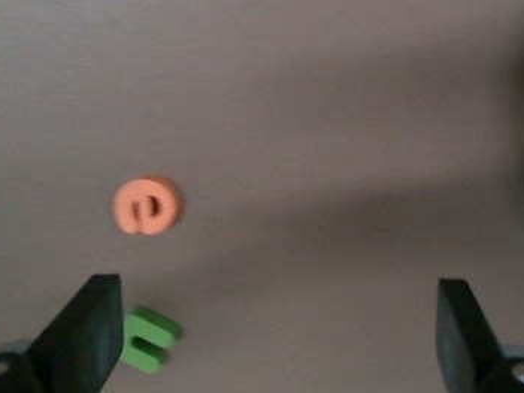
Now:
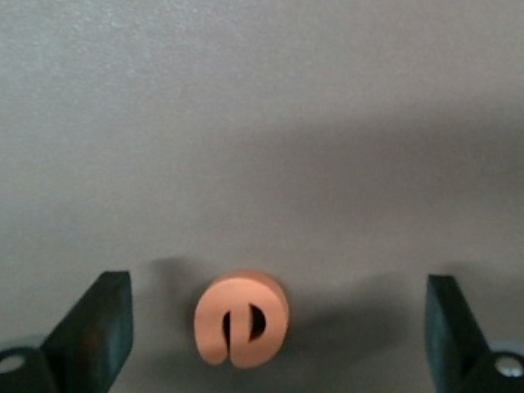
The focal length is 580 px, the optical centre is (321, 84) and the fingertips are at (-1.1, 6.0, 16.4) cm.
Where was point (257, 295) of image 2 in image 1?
[155, 190]
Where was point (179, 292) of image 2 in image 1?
[105, 191]
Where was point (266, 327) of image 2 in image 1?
[163, 210]
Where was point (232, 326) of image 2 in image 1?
[140, 209]
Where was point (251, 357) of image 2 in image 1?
[154, 228]
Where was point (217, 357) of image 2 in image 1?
[131, 228]
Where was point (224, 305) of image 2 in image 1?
[133, 196]
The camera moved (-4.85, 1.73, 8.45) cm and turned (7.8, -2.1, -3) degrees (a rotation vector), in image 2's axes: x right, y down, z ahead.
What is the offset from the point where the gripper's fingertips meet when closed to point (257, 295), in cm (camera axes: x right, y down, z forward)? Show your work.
Match in image 1: (155, 190)
Lens distortion: small
Corrected for the turn = (155, 190) rotated by (-7.8, 2.1, 3) degrees = (165, 264)
Disparity in x = 165 − 257 = -92 px
Pixels from centre = 165 − 321 = -156 px
Depth = (focal length × move right − pixels from centre × move ahead) ÷ disparity = (580 × (-4.85) − (-156) × 8.45) ÷ (-92) = (-2813 − (-1318.2)) ÷ (-92) = -1494.8 ÷ (-92) = 16.2 cm
Right of the camera = (x − centre x) × depth ÷ focal length = (257 − 321) × 16.2 ÷ 580 = -1.8 cm
Down from the camera = (y − centre y) × depth ÷ focal length = (295 − 84) × 16.2 ÷ 580 = 5.9 cm
Offset = (right, down, depth) − fingertips = (-1.8, 5.9, 16.2) − (-1.1, 6.0, 16.4) = (-0.7, -0.1, -0.2) cm
Between the fingers? yes
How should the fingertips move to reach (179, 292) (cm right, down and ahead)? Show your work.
Match in image 1: (105, 191)
Lens distortion: small
Corrected for the turn = (105, 191) rotated by (-7.8, 2.1, 3) degrees = (115, 262)
Disparity in x = 115 − 179 = -64 px
Pixels from centre = 115 − 321 = -206 px
Depth = (focal length × move right − pixels from centre × move ahead) ÷ disparity = (580 × (-4.85) − (-206) × 8.45) ÷ (-64) = (-2813 − (-1740.7)) ÷ (-64) = -1072.3 ÷ (-64) = 16.8 cm
Right of the camera = (x − centre x) × depth ÷ focal length = (179 − 321) × 16.8 ÷ 580 = -4.1 cm
Down from the camera = (y − centre y) × depth ÷ focal length = (292 − 84) × 16.8 ÷ 580 = 6.0 cm
Offset = (right, down, depth) − fingertips = (-4.1, 6.0, 16.8) − (-1.1, 6.0, 16.4) = (-3.0, 0.0, 0.4) cm
Between the fingers? maybe
